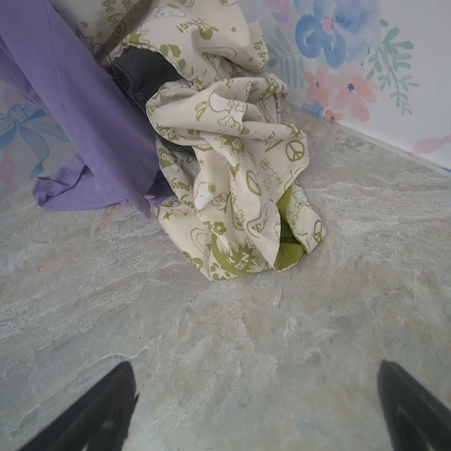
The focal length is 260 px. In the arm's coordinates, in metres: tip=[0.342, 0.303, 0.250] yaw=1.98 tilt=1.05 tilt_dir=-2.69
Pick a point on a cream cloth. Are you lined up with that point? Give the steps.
Cream cloth: at (239, 159)
Going straight down, the gripper lands at: (270, 398)
Error right in the image ≈ -0.024 m
Error up in the image ≈ 0.209 m
Image right, in the arm's axes = (cos(yaw), sin(yaw)) = (cos(1.98), sin(1.98)) = (-0.398, 0.917)
Image up, in the arm's axes = (-sin(yaw), cos(yaw)) = (-0.917, -0.398)
Move = error right × image right + error up × image up = -0.024 × (-0.398, 0.917) + 0.209 × (-0.917, -0.398) = (-0.182, -0.105) m
New position = tip + move = (0.342, 0.303) + (-0.182, -0.105) = (0.160, 0.198) m
Distance to move = √((-0.182)² + (-0.105)²) = 0.210 m
Lined up (within 0.02 m)? 0.210 ≥ 0.02, so no
